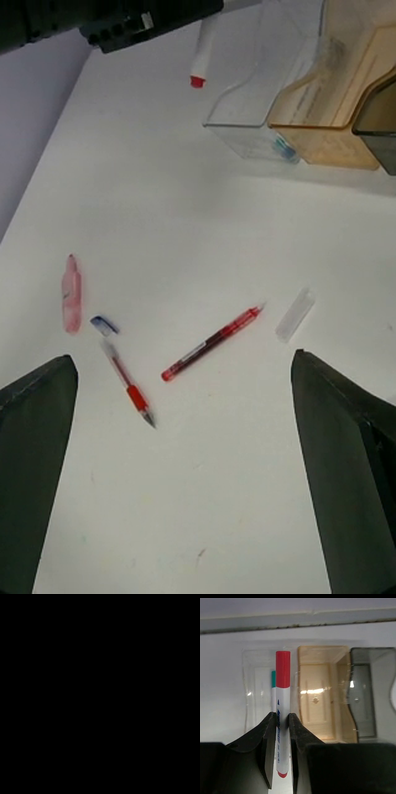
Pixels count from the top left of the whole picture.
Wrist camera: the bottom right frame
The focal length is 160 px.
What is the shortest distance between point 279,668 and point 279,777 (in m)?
0.22

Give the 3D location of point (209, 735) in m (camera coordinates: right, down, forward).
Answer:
(-0.150, 0.067, 0.261)

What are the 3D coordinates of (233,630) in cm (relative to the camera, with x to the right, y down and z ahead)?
(-12.2, -12.4, 29.6)

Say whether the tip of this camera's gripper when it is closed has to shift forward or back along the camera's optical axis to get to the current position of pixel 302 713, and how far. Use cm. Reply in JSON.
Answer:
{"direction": "forward", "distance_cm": 14.0}

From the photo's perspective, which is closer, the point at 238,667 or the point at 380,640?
the point at 238,667

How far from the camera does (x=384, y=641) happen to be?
33.3cm

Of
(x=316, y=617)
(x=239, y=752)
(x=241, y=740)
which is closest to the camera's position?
(x=239, y=752)

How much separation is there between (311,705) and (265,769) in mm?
220

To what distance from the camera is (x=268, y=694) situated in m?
0.28

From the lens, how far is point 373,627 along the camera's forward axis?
33.3 centimetres

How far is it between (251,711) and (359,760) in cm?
26.2

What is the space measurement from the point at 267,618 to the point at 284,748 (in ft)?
0.87

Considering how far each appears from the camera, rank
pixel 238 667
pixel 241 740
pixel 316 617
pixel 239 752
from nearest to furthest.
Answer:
pixel 239 752 → pixel 241 740 → pixel 238 667 → pixel 316 617

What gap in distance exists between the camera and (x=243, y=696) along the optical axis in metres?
0.28

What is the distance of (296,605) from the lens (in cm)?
31.3

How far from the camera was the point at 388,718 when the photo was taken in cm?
27.3

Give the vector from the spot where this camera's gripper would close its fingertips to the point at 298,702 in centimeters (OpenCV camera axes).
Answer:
(1.6, -0.7, 10.0)

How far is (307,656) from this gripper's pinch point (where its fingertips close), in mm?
149

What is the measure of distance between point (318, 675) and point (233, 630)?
181mm

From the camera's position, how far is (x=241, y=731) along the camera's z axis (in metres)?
0.27

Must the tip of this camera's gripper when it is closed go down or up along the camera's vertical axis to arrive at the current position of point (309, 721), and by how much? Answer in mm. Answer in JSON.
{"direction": "down", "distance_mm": 29}

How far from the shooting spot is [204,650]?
0.900 feet

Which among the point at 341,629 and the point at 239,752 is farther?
the point at 341,629

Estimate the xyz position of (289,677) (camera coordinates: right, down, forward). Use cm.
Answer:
(-0.8, -1.6, 13.7)

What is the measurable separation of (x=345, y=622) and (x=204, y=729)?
338 mm

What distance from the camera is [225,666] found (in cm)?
27.7
